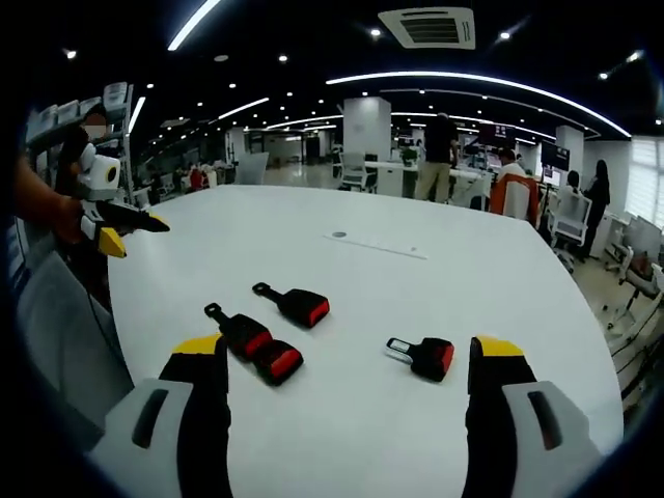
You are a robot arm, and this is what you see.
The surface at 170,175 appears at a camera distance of 4.64 m.
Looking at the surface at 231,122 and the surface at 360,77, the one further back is the surface at 231,122.
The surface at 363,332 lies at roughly 0.30 m from the camera.
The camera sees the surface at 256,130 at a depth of 5.75 m.
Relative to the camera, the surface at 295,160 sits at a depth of 6.14 m.
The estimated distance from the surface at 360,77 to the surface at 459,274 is 4.74 m.
